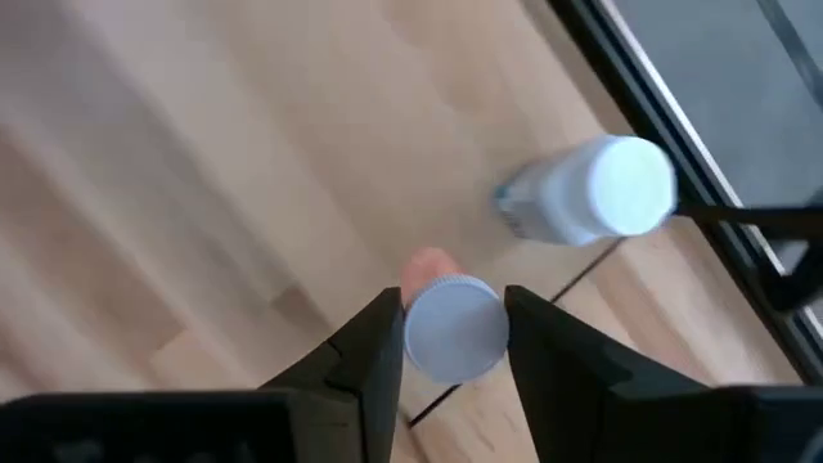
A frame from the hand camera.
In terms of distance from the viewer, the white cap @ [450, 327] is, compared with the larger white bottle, closer.
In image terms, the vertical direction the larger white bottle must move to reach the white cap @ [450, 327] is down.
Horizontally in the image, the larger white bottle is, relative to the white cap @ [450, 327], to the right.
